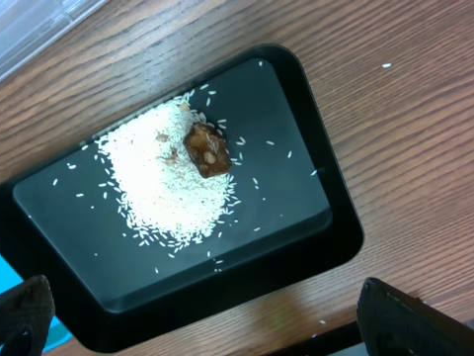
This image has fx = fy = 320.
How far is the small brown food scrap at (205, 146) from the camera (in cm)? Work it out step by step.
Physical size ≈ 4.3 cm
Edges: (194, 123), (220, 174)
Size in the image = √((220 − 194)² + (174 − 123)²) = 57 px
Depth = focal length × physical size ÷ size in the image = 320 × 4.3 ÷ 57 = 24.1 cm
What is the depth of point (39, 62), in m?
0.244
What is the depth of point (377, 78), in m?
0.248
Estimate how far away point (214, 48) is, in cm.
24.1
